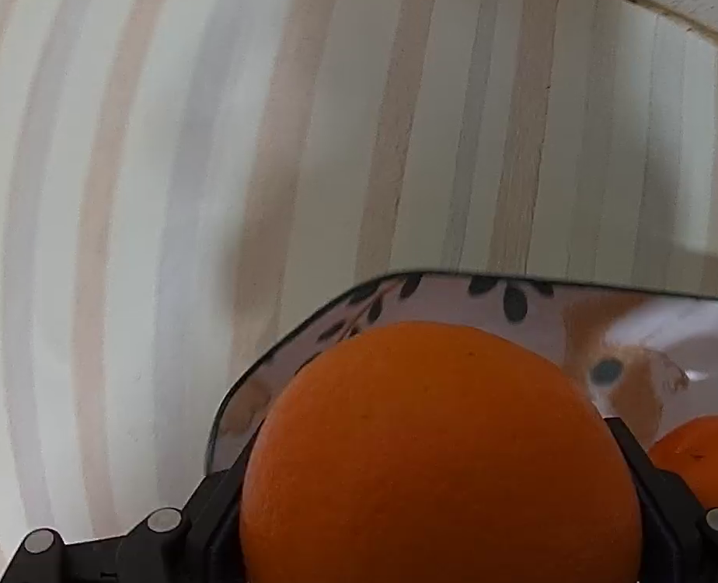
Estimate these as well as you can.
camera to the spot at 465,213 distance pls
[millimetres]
153 millimetres

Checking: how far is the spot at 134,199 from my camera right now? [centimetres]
14.9 centimetres

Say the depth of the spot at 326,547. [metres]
0.067 metres

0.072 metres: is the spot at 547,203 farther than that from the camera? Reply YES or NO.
YES

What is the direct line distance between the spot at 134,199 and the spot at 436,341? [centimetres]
12.0 centimetres

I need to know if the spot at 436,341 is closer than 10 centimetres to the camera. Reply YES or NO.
YES

